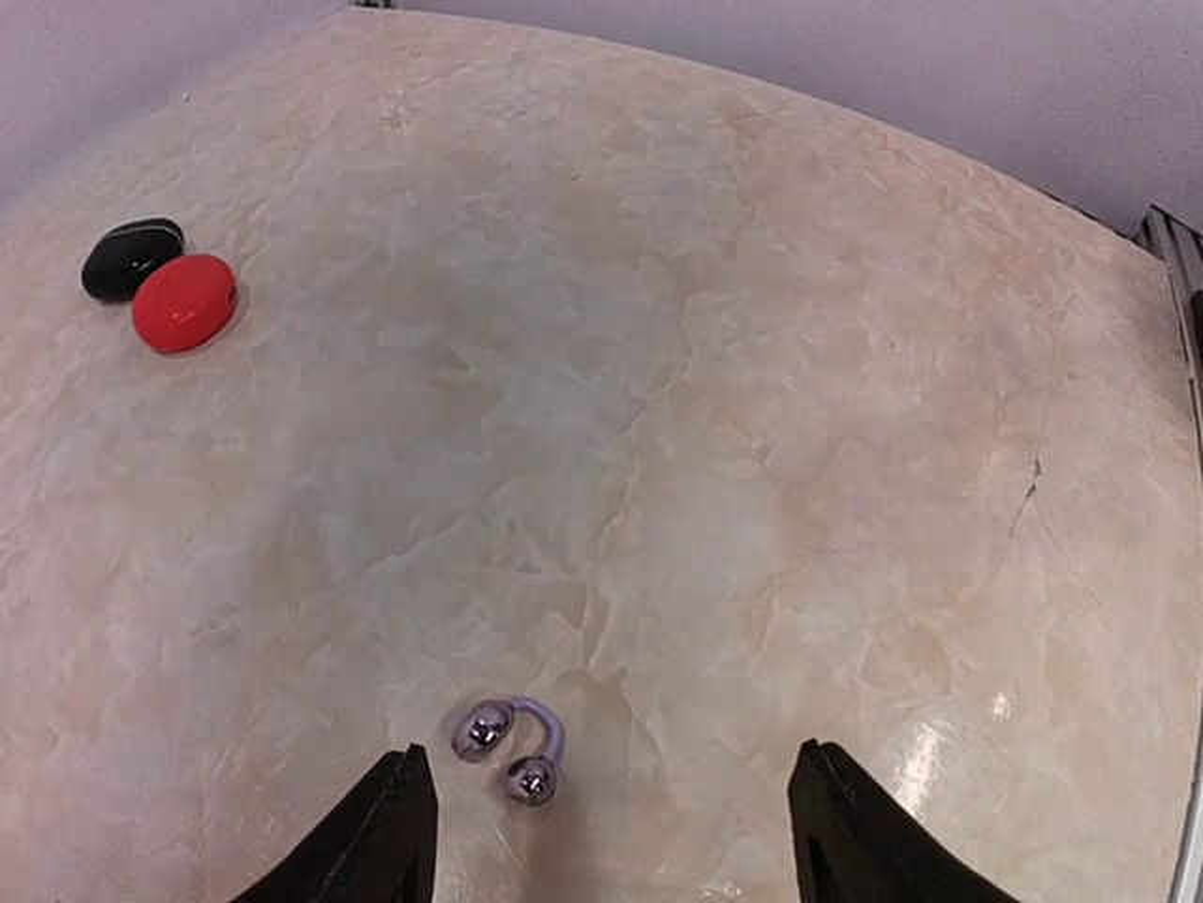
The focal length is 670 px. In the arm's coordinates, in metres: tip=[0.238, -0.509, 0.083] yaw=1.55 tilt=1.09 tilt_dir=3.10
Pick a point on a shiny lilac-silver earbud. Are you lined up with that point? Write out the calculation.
Shiny lilac-silver earbud: at (532, 776)
Where the gripper would land, going straight down: (601, 819)
Error right in the image ≈ -0.017 m
Error up in the image ≈ 0.012 m
Image right, in the arm's axes = (cos(yaw), sin(yaw)) = (cos(1.55), sin(1.55)) = (0.021, 1.000)
Image up, in the arm's axes = (-sin(yaw), cos(yaw)) = (-1.000, 0.021)
Move = error right × image right + error up × image up = -0.017 × (0.021, 1.000) + 0.012 × (-1.000, 0.021) = (-0.012, -0.017) m
Target = tip + move = (0.238, -0.509) + (-0.012, -0.017) = (0.226, -0.526) m
Length of the move = √((-0.012)² + (-0.017)²) = 0.021 m
Lined up (within 0.02 m)? 0.021 ≥ 0.02, so no
